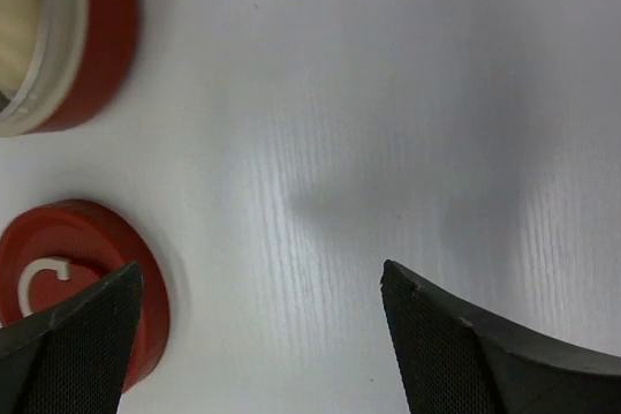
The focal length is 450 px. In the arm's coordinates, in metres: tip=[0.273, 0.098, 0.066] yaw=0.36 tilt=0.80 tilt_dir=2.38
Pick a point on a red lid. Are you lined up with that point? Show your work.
Red lid: pixel (66, 243)
Where the gripper would land, going straight down: (313, 236)
Error right in the image ≈ -0.137 m
Error up in the image ≈ -0.014 m
Image right, in the arm's axes = (cos(yaw), sin(yaw)) = (cos(0.36), sin(0.36)) = (0.936, 0.352)
Image up, in the arm's axes = (-sin(yaw), cos(yaw)) = (-0.352, 0.936)
Move = error right * image right + error up * image up = -0.137 * (0.936, 0.352) + (-0.014) * (-0.352, 0.936) = (-0.123, -0.061) m
Goal = tip + move = (0.273, 0.098) + (-0.123, -0.061) = (0.150, 0.037) m
Length of the move = sqrt((-0.123)^2 + (-0.061)^2) = 0.137 m
Lined up (within 0.02 m)? 0.137 >= 0.02, so no
